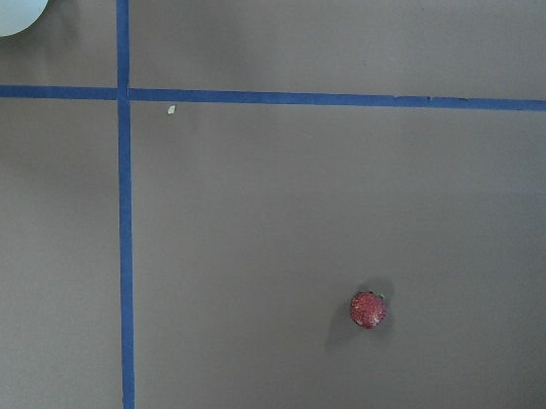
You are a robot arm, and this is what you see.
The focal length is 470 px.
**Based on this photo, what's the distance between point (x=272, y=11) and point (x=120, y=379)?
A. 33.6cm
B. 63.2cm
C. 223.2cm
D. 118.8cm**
A

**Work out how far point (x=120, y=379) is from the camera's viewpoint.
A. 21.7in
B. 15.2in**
B

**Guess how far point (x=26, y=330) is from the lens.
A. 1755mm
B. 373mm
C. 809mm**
B

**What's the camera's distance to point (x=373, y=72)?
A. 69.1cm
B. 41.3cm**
B

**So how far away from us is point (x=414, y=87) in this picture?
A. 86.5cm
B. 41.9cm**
B

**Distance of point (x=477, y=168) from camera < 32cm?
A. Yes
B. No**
B

